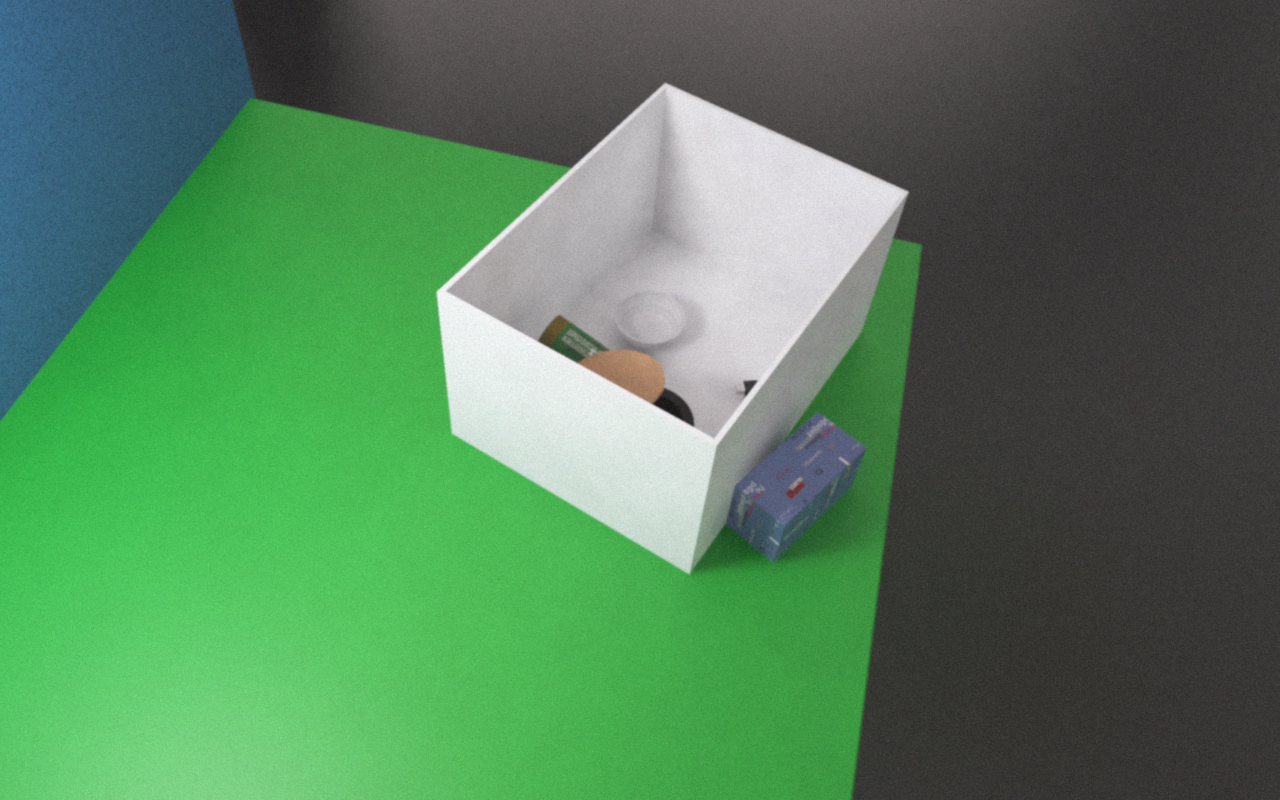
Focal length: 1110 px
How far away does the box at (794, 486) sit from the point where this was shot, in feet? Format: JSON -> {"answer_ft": 3.6}
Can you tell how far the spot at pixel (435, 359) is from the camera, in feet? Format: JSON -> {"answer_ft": 4.1}
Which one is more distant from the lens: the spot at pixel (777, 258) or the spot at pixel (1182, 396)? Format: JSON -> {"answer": "spot at pixel (1182, 396)"}
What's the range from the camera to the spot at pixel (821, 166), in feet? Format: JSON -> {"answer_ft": 3.9}
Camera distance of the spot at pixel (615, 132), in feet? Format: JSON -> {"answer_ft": 3.9}
